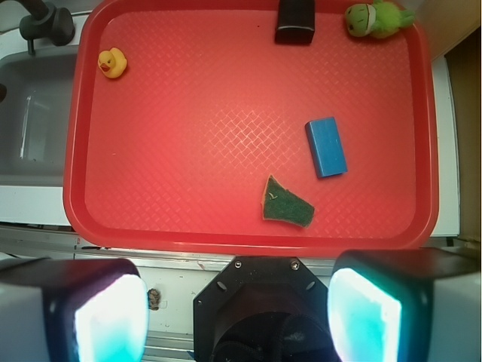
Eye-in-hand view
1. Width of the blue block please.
32 mm.
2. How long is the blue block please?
63 mm.
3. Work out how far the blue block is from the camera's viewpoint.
262 mm.
